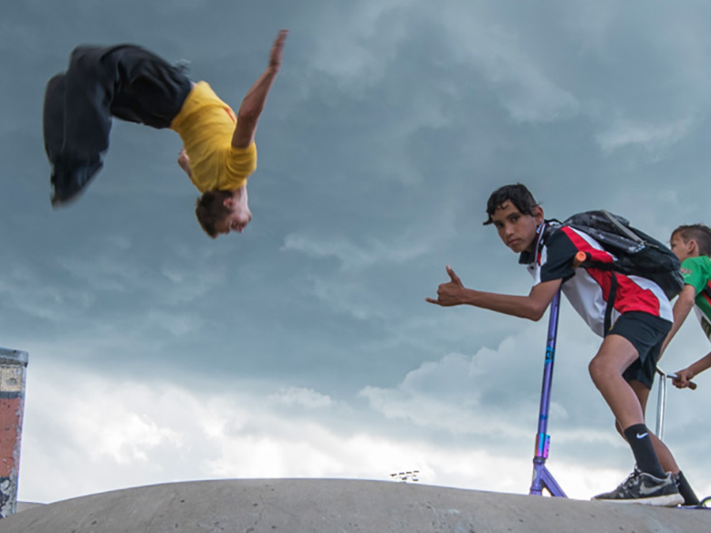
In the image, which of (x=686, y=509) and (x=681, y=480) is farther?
(x=681, y=480)

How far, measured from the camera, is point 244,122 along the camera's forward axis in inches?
158

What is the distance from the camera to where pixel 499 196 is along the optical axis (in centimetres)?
466

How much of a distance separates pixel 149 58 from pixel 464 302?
1950 millimetres

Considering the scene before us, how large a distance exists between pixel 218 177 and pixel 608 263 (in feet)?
6.69

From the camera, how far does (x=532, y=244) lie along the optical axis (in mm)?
4585

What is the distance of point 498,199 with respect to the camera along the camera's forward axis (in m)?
4.65

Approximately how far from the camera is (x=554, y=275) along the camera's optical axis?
4244 mm

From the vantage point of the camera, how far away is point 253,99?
3.94m

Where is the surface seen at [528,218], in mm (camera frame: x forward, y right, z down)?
(4591, 965, -267)

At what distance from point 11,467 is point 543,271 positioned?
3118 mm

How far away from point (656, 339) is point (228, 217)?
2294 mm

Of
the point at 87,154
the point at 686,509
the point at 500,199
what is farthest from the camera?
the point at 500,199

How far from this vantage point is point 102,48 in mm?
4182

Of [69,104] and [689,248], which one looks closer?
[69,104]

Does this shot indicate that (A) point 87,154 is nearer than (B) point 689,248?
Yes

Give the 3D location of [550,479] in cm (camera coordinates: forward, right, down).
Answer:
(413, 98, 107)

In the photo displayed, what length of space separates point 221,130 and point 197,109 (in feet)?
0.62

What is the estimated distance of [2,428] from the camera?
5.01m

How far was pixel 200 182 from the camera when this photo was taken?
14.8 ft

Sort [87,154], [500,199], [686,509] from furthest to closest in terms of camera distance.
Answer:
[500,199] > [87,154] > [686,509]

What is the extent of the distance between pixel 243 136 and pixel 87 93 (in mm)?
695

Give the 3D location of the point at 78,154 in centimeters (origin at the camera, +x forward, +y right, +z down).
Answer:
(391, -121, -49)
